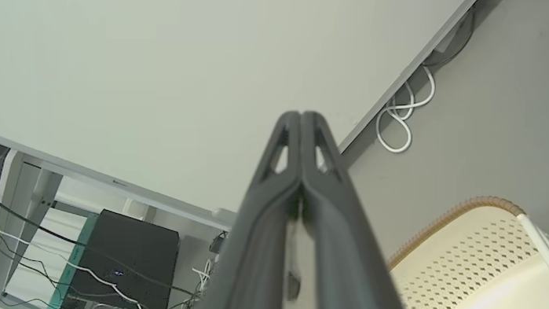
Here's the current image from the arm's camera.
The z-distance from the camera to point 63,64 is 778 millimetres.
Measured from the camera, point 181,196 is 1038 millimetres away.
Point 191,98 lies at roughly 837 millimetres from the camera.
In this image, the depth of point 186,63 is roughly 779 millimetres.
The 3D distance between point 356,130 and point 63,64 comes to 643 millimetres.
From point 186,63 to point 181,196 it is 394 millimetres.
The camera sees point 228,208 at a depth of 1073 millimetres.
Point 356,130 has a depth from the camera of 903 millimetres.
